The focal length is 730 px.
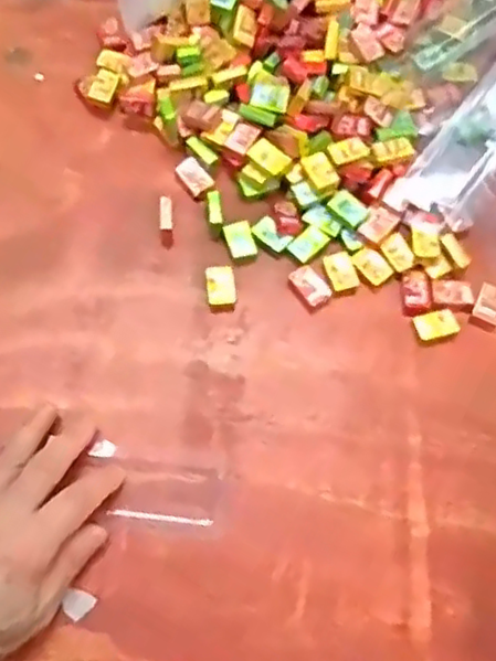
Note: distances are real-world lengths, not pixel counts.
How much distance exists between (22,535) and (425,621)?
21.6 cm

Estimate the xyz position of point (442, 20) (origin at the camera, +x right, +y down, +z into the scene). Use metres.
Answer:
(0.144, -0.230, 0.543)

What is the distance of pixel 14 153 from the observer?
1.620ft

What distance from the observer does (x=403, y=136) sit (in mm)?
492

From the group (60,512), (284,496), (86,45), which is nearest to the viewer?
(60,512)

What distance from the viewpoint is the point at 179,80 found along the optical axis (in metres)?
0.501

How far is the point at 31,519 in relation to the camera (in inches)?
14.38

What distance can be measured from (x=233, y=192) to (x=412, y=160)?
0.122 m

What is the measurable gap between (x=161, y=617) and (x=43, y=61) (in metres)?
0.390

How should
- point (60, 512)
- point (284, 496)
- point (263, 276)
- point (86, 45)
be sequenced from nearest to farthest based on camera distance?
1. point (60, 512)
2. point (284, 496)
3. point (263, 276)
4. point (86, 45)

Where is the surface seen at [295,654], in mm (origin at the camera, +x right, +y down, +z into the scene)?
(25, 169, 383)

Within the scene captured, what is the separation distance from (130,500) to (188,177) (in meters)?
0.217

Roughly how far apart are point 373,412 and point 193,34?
0.290 metres

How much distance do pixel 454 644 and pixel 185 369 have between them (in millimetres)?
212

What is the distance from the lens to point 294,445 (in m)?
0.428

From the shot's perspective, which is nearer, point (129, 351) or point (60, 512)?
point (60, 512)

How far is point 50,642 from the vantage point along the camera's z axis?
37.9cm

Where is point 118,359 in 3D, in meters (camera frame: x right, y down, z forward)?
(-0.078, 0.017, 0.440)

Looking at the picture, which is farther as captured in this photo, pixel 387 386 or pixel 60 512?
pixel 387 386

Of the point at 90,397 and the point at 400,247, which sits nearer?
the point at 90,397

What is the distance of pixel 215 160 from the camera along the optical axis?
1.610 ft

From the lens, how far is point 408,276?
1.539 feet

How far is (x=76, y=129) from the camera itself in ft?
1.671
